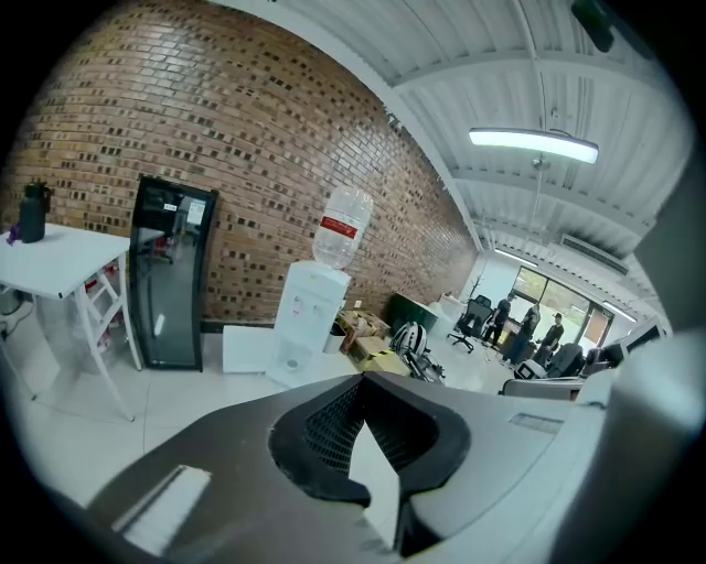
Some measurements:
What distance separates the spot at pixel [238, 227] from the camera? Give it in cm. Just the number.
94.4
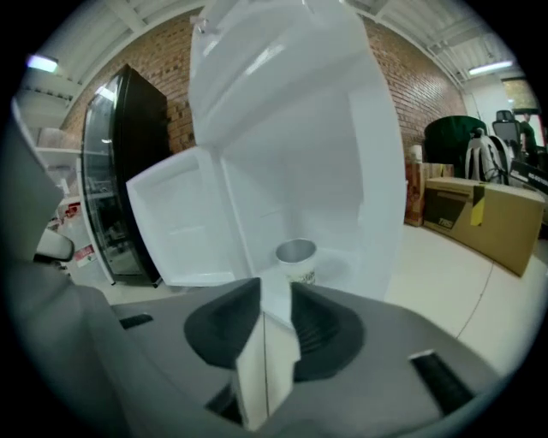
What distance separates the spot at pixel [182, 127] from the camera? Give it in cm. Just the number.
58.2
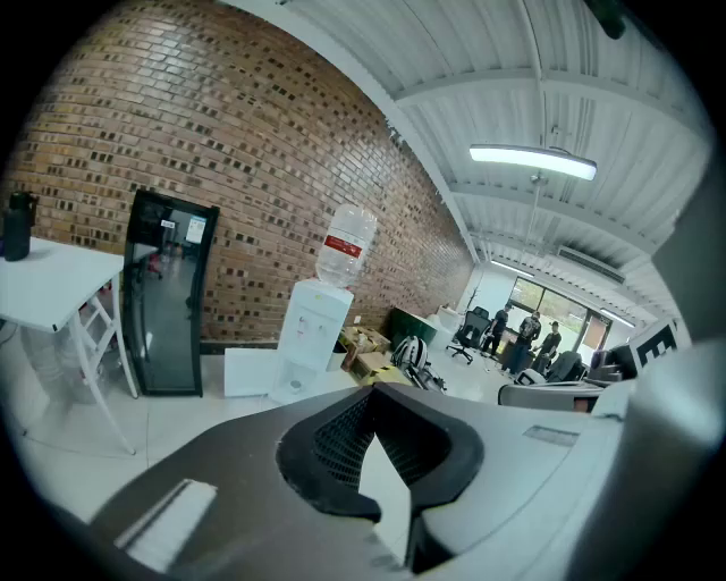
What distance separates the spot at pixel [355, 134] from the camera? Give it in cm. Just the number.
107.3
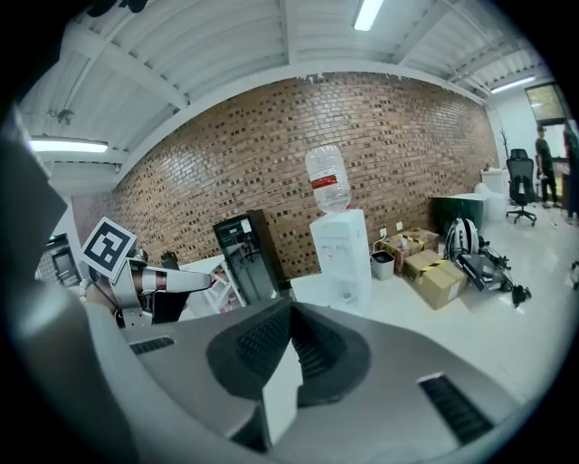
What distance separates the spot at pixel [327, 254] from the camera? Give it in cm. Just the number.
93.9
